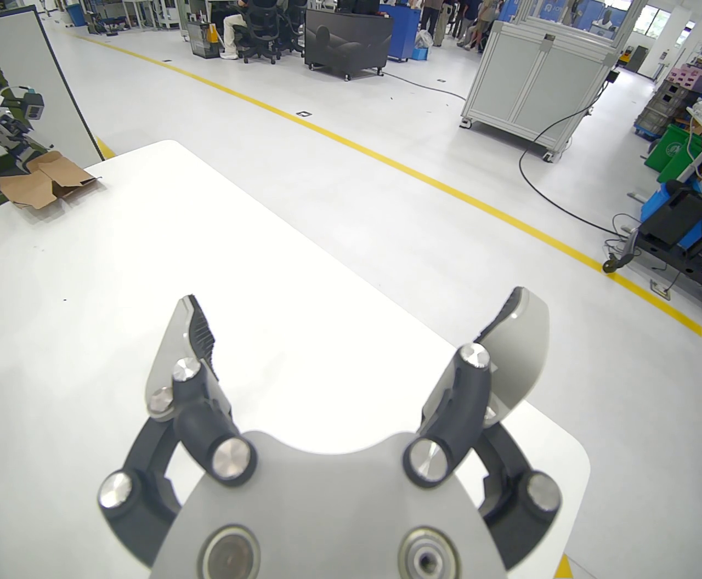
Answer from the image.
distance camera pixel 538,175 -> Approximately 2095 millimetres
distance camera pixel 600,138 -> Approximately 2942 millimetres
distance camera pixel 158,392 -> Approximately 77 millimetres
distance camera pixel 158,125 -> Approximately 1661 millimetres
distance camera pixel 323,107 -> Approximately 2294 millimetres
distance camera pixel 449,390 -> Approximately 73 millimetres
